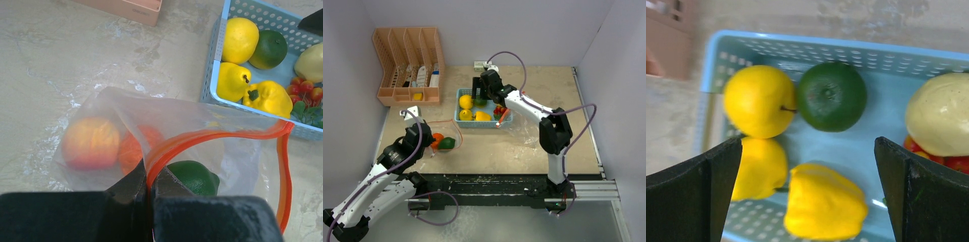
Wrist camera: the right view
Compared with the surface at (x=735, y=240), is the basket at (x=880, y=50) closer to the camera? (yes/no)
yes

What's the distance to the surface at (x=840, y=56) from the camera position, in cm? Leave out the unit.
22.1

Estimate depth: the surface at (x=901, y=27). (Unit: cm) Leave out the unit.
25.3

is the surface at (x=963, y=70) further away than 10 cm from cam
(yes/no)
yes

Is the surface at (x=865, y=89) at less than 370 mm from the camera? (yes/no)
yes

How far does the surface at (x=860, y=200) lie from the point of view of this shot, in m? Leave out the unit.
0.233

